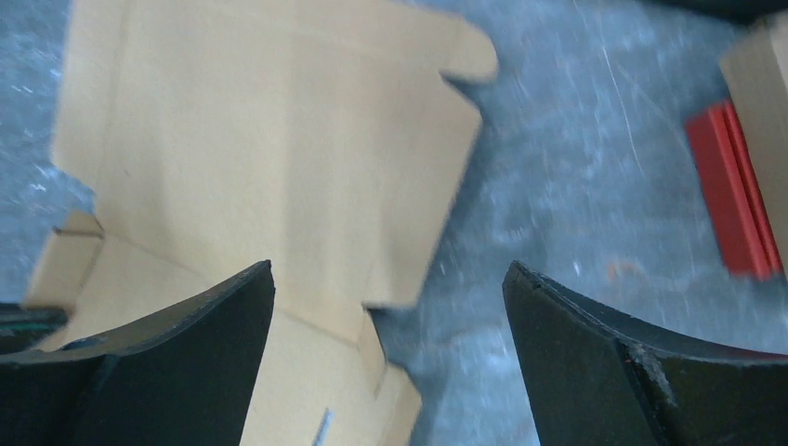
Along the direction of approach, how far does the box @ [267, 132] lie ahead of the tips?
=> To be level with the box @ [267, 132], the gripper must still advance 93 millimetres.
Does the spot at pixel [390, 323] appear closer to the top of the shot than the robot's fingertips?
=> No.
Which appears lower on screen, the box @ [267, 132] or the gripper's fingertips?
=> In the picture, the gripper's fingertips appear lower than the box @ [267, 132].
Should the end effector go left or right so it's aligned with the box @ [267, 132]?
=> Compared with the jaws, the box @ [267, 132] is off to the left.
